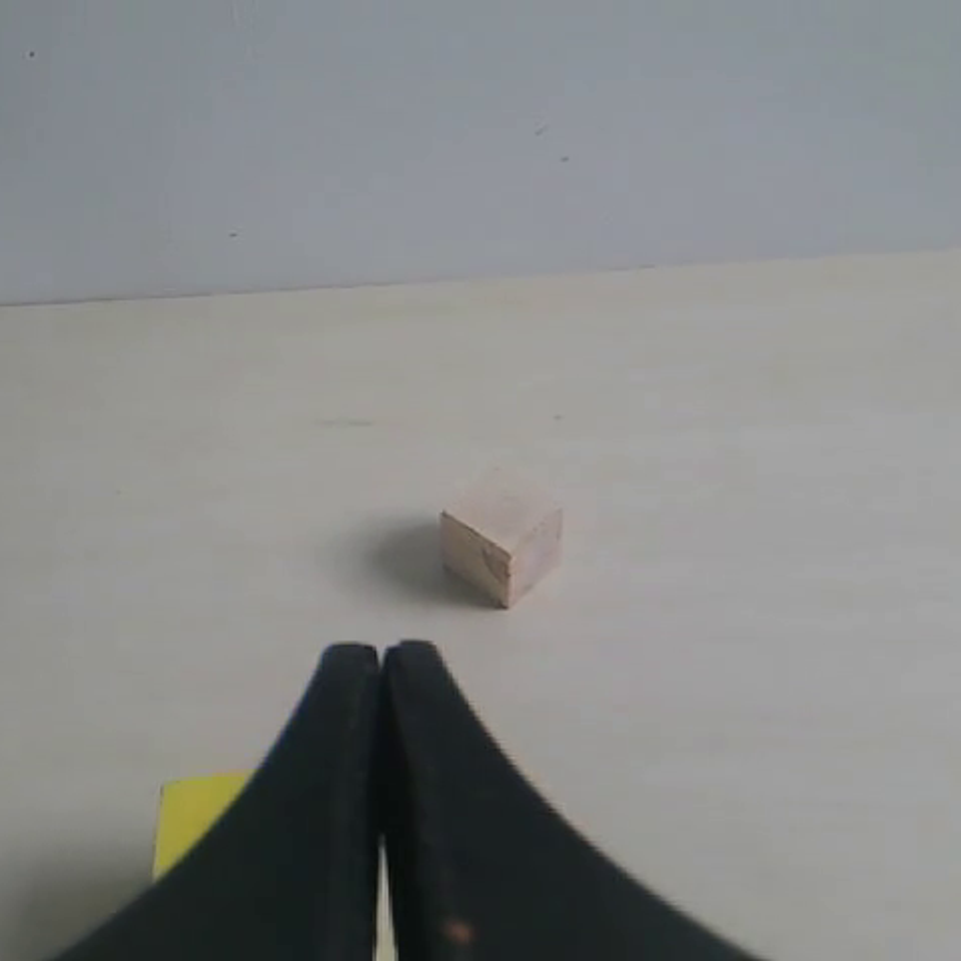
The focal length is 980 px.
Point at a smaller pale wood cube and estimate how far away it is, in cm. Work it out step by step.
Position in the image: (503, 529)
Opposite edges: (457, 576), (549, 495)
Span in the image = sqrt((549 - 457)^2 + (576 - 495)^2) = 123 px
Actual span: about 5.8 cm
Depth = focal length * actual span / span in the image = 980 * 5.8 / 123 = 46.2 cm
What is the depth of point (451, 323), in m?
0.616
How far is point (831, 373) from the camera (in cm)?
54.9
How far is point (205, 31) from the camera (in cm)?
54.9
